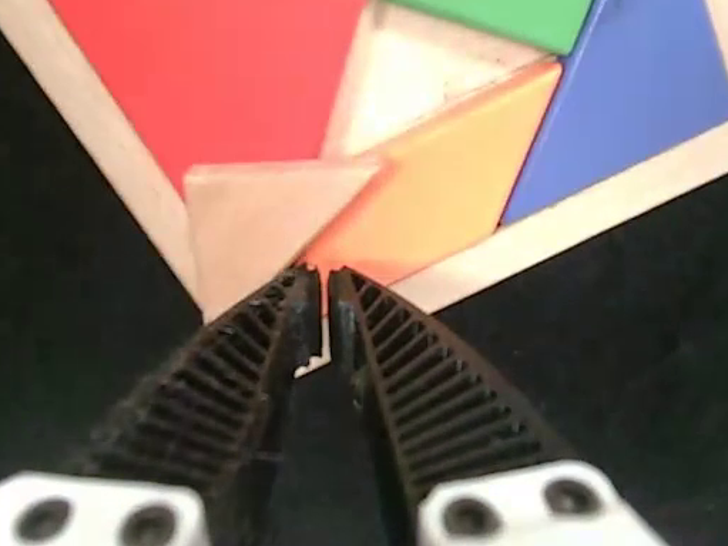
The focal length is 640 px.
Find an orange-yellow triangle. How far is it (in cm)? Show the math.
Location: (436, 200)
Opposite edges: (305, 257), (532, 139)
Span in the image = √((532 - 305)² + (257 - 139)²) = 256 px
True span ≈ 4.9 cm
Distance from the camera = focal length · true span / span in the image = 640 · 4.9 / 256 = 12.2 cm
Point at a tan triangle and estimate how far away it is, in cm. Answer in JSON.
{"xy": [255, 214], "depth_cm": 12.2}
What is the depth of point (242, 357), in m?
0.102
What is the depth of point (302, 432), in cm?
14.9
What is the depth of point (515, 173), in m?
0.124
